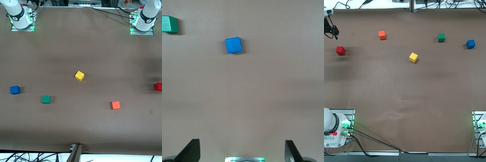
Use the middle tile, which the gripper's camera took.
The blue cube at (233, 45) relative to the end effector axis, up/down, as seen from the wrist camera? 17.8 cm up
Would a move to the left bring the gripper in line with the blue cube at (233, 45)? yep
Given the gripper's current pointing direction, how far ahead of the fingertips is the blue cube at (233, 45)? 36.6 cm
